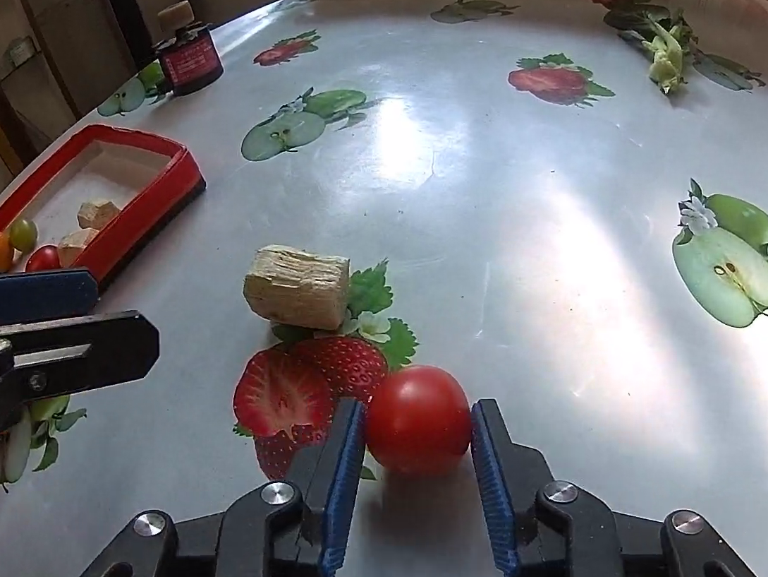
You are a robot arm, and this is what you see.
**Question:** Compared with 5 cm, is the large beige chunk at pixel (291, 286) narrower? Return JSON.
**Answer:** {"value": true}

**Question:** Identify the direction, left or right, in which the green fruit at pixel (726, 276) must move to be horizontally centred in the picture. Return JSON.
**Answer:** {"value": "left"}

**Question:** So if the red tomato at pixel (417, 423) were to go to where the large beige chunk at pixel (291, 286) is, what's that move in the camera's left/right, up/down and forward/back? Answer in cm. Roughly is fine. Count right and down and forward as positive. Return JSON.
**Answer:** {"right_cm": -4, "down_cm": -4, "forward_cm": 4}

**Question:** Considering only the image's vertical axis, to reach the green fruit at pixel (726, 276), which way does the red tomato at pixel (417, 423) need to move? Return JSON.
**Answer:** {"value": "up"}

